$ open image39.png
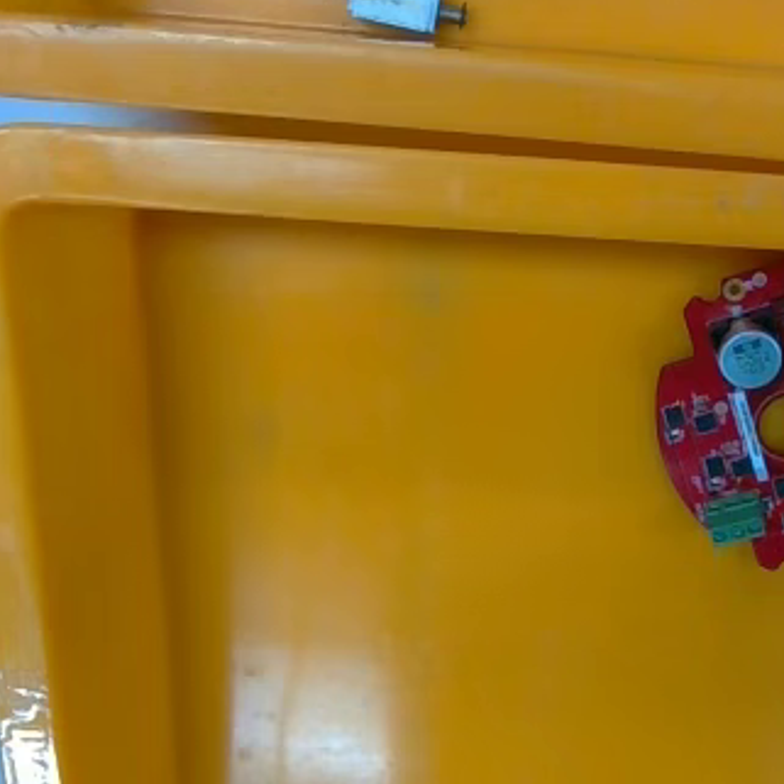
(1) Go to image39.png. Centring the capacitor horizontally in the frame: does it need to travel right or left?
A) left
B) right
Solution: A) left
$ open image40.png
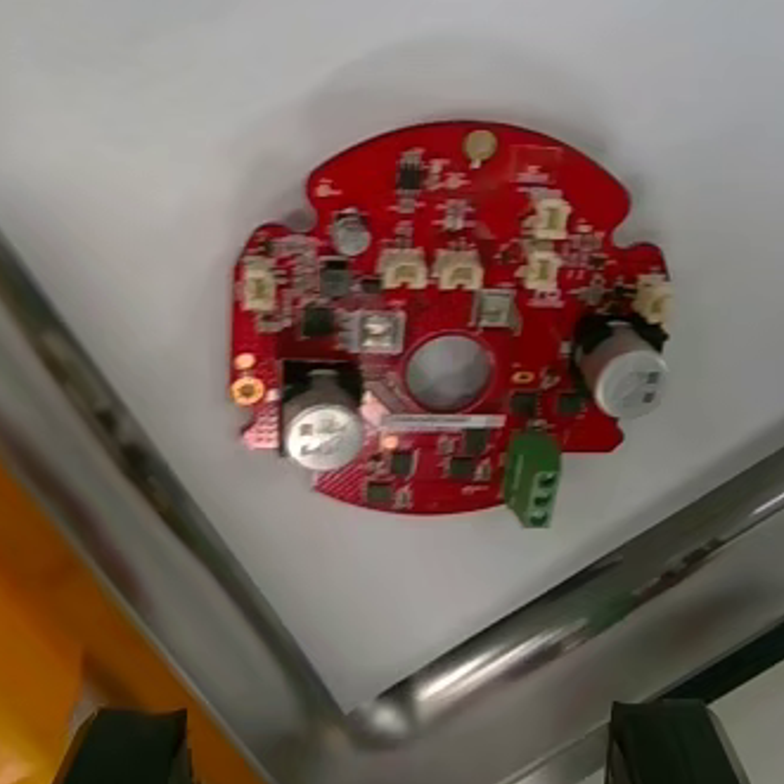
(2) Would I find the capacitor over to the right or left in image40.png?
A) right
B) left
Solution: A) right
